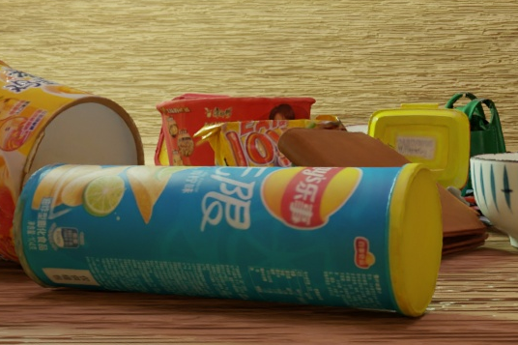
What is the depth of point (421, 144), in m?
0.765
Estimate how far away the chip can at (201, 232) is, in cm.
44.9
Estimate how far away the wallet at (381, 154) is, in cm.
62.3
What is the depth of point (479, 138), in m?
1.052
